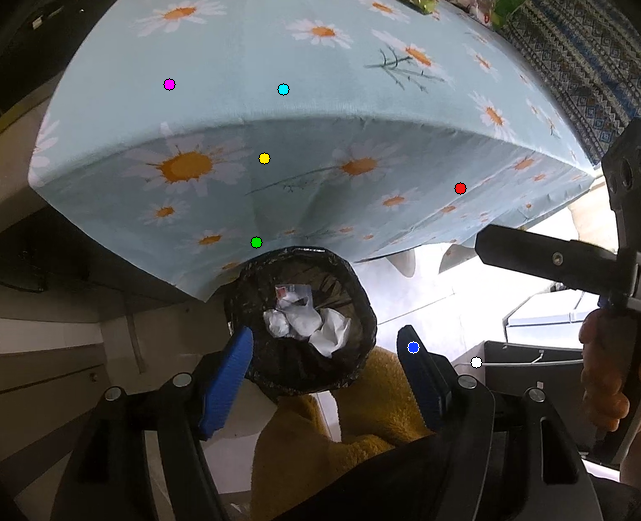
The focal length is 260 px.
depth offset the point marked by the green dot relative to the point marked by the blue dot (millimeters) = 204
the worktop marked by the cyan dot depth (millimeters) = 94
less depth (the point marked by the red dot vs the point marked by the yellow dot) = point marked by the yellow dot
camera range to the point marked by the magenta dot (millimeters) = 80
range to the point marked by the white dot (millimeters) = 1119
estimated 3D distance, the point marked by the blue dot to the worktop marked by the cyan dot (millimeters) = 122
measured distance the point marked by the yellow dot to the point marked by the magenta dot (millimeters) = 63
